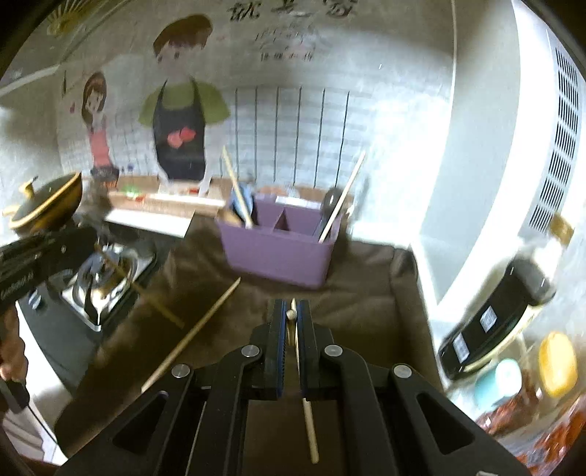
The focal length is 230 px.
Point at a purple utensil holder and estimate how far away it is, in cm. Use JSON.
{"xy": [279, 248], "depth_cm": 33.5}
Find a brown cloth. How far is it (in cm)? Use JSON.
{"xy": [369, 301], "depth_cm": 33.7}
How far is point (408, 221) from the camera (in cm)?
41.4
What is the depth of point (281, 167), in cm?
42.0
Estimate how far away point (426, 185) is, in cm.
36.0
